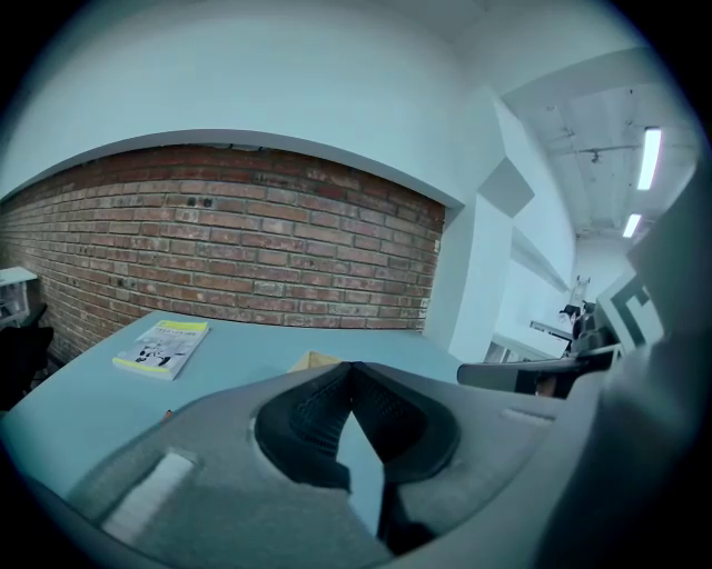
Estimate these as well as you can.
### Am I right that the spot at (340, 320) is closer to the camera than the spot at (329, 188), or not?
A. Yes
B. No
B

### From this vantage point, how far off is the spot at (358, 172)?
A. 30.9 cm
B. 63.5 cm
B

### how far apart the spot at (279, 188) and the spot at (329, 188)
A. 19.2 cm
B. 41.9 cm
A

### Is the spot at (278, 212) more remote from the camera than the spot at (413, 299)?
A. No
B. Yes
A

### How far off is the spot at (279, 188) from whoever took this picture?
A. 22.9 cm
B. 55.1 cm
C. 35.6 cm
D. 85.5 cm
B

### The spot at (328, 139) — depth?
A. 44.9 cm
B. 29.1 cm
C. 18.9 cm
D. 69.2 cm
A

